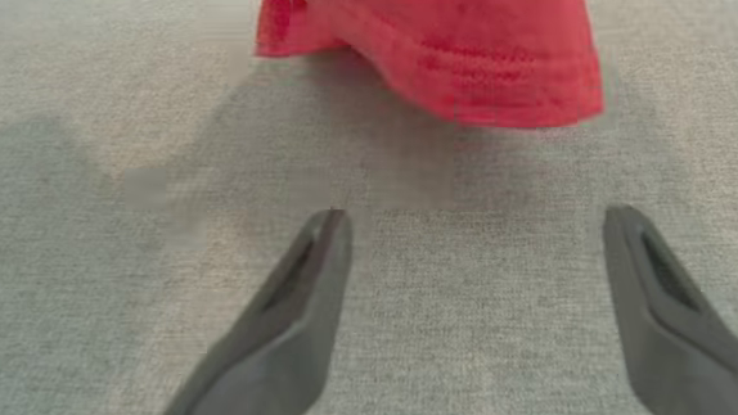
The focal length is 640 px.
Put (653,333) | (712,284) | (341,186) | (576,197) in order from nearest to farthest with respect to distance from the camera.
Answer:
(653,333) → (712,284) → (576,197) → (341,186)

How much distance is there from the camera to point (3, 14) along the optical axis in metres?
0.400

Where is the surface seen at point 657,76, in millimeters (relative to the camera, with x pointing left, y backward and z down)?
(-118, -244, -53)

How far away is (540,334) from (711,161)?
0.094 metres

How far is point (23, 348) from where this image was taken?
8.08 inches

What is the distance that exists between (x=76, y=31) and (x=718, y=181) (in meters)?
0.331

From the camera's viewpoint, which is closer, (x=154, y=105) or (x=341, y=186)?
(x=341, y=186)

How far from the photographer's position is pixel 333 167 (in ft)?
0.771

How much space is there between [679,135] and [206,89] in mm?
199

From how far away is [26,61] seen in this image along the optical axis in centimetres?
34.2

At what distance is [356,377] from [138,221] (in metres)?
0.104

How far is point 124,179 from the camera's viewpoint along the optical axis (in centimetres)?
25.1

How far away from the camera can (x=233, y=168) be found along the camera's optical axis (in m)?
0.245

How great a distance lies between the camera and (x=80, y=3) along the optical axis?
39.6cm

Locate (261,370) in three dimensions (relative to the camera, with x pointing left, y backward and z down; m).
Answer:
(0.013, -0.081, 0.020)

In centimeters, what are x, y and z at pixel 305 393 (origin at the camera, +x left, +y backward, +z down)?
(0.8, -8.9, 2.5)

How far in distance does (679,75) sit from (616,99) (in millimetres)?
32

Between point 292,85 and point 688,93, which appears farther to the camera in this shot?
point 292,85

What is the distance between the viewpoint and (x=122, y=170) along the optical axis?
0.837 feet

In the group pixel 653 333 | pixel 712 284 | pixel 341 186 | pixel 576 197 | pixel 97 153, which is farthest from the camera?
pixel 97 153

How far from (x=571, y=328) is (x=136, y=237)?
14.7 centimetres

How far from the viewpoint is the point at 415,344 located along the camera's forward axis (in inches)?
7.04

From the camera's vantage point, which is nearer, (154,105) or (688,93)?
(688,93)
